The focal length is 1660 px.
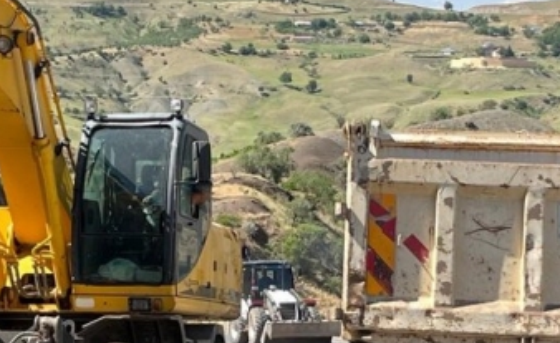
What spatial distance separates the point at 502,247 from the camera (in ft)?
31.2

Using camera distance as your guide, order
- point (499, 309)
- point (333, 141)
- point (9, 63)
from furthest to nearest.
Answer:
1. point (333, 141)
2. point (9, 63)
3. point (499, 309)

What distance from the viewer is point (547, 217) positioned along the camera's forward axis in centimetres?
947

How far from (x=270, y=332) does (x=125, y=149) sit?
68.7 ft

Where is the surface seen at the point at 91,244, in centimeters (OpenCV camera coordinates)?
(-173, 67, 1519)

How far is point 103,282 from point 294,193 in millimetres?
49306

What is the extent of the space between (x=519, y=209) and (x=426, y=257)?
0.60 meters

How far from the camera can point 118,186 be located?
1531 cm

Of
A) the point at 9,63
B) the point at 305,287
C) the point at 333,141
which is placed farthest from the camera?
the point at 333,141

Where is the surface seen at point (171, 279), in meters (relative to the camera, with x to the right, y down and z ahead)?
(-0.99, 0.99, 15.13)

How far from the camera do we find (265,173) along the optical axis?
67.9 meters

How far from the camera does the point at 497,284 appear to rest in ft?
31.1

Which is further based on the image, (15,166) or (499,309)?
(15,166)

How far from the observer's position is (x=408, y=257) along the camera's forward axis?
9495mm

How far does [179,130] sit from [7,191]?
66.1 inches

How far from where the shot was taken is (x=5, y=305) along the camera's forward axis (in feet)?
49.7

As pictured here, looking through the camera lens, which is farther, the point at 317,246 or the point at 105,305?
the point at 317,246

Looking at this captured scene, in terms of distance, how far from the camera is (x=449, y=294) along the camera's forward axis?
30.9 ft

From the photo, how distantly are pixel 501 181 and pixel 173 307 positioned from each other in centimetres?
624

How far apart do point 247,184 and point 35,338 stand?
49674 millimetres

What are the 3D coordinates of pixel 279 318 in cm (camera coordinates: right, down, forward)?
(-2, 333, 3732)

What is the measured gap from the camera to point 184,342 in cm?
1548

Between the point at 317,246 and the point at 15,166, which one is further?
the point at 317,246
